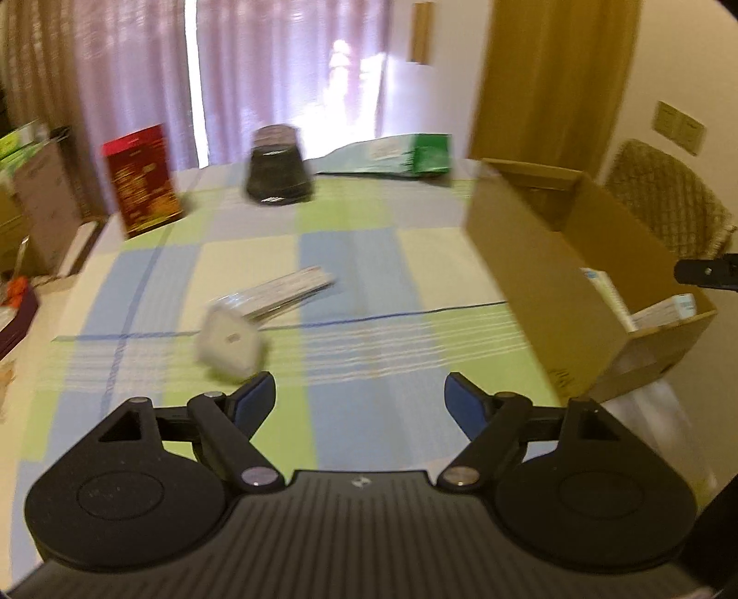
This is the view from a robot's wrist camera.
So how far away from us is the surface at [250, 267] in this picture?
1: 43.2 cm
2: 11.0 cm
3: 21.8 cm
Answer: 1
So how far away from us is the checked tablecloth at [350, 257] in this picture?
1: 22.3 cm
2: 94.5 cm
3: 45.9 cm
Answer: 3
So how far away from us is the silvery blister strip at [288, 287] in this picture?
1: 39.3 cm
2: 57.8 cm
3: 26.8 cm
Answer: 1
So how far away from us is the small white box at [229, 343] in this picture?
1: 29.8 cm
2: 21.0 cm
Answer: 1
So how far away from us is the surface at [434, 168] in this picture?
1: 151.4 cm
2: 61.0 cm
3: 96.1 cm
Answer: 2
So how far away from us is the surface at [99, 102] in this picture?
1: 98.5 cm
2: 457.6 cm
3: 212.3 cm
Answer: 1
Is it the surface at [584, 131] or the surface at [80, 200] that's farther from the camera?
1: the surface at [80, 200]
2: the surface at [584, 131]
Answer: 1
